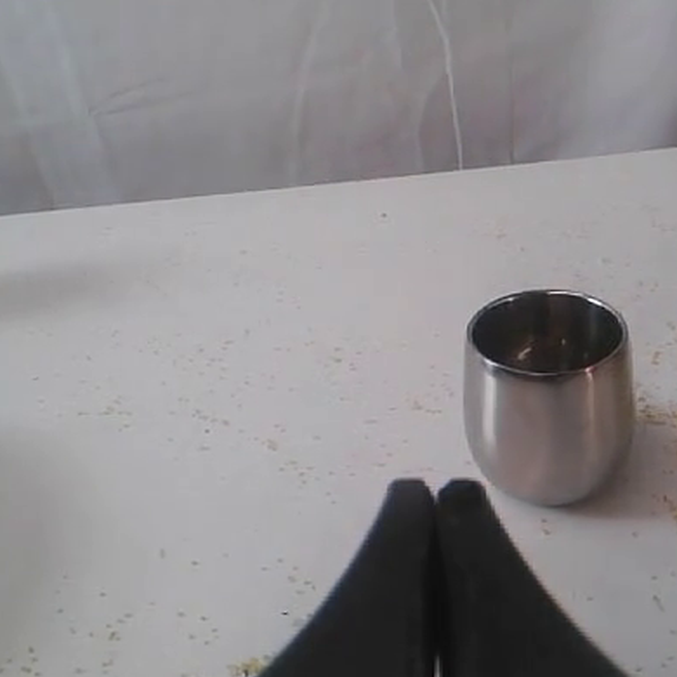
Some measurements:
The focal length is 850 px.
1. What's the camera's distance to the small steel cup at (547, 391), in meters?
0.333 m.
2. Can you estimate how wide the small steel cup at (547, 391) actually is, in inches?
2.8 in.
